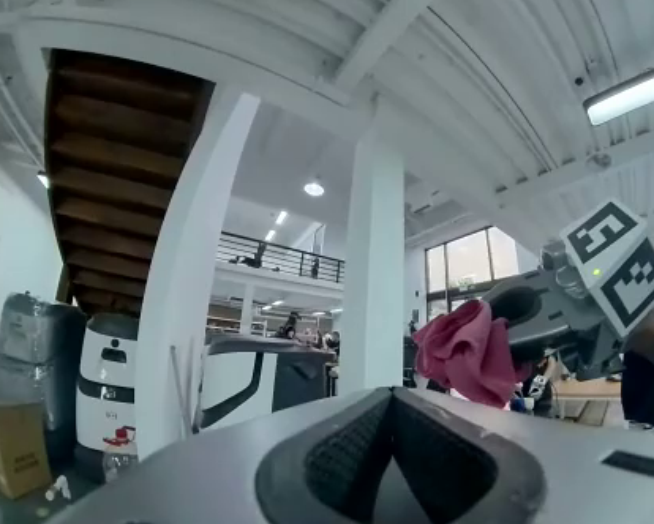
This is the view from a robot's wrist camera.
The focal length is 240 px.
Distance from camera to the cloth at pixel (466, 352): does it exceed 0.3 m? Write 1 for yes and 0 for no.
0
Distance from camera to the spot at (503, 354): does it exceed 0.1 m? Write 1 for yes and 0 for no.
1
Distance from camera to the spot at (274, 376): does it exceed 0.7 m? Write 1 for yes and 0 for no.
1
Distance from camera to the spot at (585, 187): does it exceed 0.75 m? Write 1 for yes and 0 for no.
1
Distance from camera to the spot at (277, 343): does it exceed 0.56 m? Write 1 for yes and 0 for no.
1
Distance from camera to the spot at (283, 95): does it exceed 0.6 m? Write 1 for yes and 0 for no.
1
